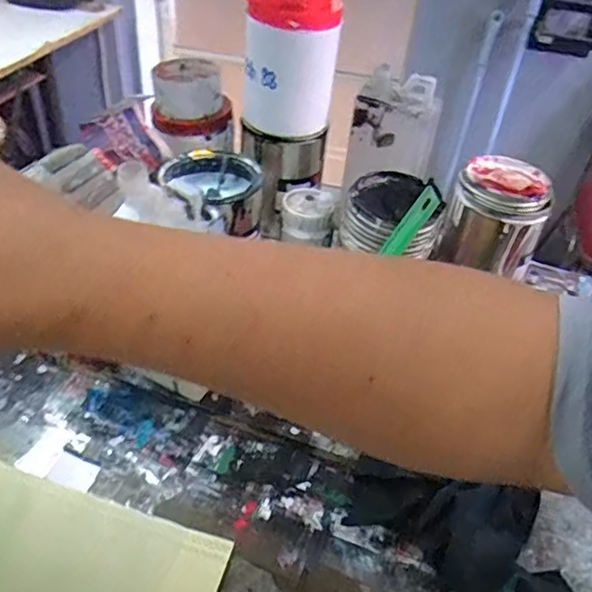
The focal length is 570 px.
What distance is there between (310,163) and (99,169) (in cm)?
47.2

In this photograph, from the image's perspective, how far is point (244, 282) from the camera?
196 mm

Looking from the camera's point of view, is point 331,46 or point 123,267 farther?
point 331,46

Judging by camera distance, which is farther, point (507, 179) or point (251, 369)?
point (507, 179)

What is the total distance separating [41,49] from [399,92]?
3.832 ft

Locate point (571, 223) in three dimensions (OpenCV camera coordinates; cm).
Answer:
(81.3, -21.5, 165.1)

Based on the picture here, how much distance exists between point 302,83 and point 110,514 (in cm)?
46.5

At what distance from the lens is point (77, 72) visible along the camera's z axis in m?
1.877

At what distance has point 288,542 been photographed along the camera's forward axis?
1.572 feet

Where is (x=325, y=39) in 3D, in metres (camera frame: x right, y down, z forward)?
(0.031, -0.266, 0.577)

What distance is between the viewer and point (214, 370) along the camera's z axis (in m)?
0.207

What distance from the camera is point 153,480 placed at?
50.9 cm

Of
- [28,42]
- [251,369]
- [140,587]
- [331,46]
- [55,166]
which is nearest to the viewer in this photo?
[251,369]

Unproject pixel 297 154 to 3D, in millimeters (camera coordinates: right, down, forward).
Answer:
(2, -172, 681)

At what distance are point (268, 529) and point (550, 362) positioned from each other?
0.336m

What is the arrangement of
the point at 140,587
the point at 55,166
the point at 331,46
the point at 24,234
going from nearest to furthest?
the point at 24,234 < the point at 55,166 < the point at 140,587 < the point at 331,46

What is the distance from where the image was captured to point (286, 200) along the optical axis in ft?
2.144

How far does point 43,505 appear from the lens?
0.479 meters

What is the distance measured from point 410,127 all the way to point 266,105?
0.167m

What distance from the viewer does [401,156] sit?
677 mm

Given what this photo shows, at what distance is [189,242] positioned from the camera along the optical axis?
7.80 inches

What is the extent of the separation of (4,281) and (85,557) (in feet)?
1.211
